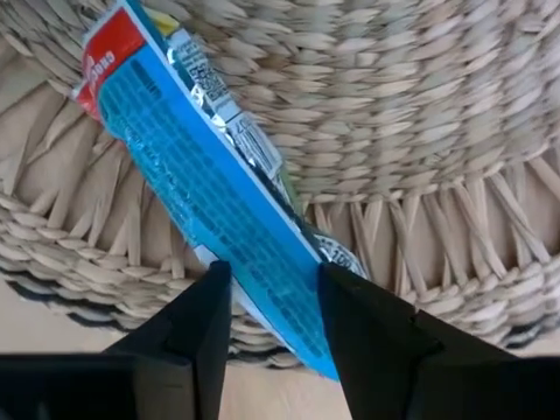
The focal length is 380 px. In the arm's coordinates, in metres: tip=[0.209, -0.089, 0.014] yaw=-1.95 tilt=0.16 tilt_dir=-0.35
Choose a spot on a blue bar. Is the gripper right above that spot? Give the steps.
Blue bar: at (214, 200)
Spot straight below the gripper: (276, 275)
Error right in the picture ≈ -0.018 m
Error up in the picture ≈ 0.023 m
Picture right, in the arm's axes = (cos(yaw), sin(yaw)) = (cos(-1.95), sin(-1.95)) = (-0.370, -0.929)
Picture up, in the arm's axes = (-sin(yaw), cos(yaw)) = (0.929, -0.370)
Move = error right × picture right + error up × picture up = -0.018 × (-0.370, -0.929) + 0.023 × (0.929, -0.370) = (0.028, 0.008) m
New position = tip + move = (0.209, -0.089) + (0.028, 0.008) = (0.237, -0.081) m
Distance to move = √(0.028² + 0.008²) = 0.029 m
Lined up (within 0.02 m)? 0.029 ≥ 0.02, so no
